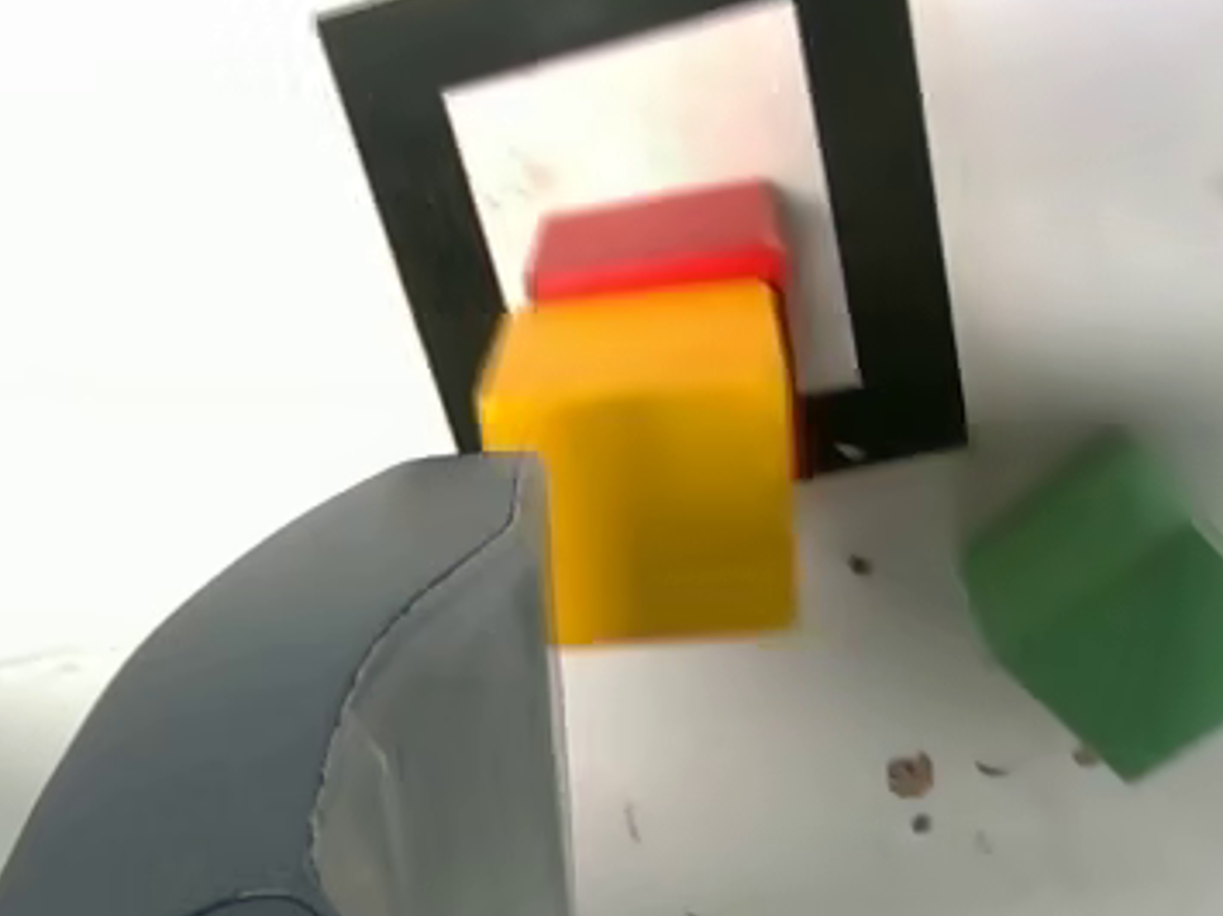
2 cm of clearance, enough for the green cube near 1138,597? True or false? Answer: False
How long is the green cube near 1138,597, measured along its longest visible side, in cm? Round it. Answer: Roughly 6 cm
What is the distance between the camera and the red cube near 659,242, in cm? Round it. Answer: Roughly 21 cm
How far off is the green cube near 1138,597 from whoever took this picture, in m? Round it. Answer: Roughly 0.23 m
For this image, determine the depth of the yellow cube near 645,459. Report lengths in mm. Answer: Roughly 179 mm
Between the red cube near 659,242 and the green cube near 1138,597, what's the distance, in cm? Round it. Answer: Roughly 10 cm
